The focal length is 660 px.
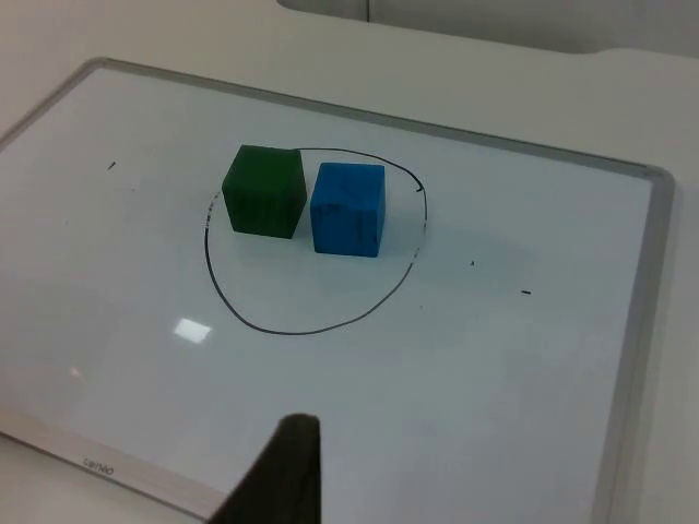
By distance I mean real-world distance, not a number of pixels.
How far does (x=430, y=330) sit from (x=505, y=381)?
6.1 centimetres

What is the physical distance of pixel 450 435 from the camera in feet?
1.322

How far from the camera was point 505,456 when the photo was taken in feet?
1.287

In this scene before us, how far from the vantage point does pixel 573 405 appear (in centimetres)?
41.2

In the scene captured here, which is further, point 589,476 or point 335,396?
point 335,396

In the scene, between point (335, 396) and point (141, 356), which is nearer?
point (335, 396)

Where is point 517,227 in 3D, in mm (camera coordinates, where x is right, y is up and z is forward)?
(131, 41, 516)

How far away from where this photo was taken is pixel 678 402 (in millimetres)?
413

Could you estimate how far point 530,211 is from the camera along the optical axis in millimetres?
527

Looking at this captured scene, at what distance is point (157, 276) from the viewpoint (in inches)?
19.78

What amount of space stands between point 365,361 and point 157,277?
17.5 centimetres

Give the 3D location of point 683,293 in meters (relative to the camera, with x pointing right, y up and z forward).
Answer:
(0.234, -0.008, 0.470)

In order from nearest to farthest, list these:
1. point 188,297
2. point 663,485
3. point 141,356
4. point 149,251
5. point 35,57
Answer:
point 663,485 → point 141,356 → point 188,297 → point 149,251 → point 35,57

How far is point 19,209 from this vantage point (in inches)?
22.14

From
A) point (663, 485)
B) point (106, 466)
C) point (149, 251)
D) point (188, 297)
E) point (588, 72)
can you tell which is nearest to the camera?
point (663, 485)

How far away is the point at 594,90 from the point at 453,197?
0.688 ft

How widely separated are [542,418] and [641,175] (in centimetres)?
25.2

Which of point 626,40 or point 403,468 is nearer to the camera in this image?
point 403,468

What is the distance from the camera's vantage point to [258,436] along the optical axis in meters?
0.410

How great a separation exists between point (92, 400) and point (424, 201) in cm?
28.9

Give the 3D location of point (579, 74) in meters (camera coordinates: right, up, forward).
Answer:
(0.226, 0.202, 0.657)

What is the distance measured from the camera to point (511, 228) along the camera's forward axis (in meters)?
0.515

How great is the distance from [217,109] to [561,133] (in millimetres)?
321
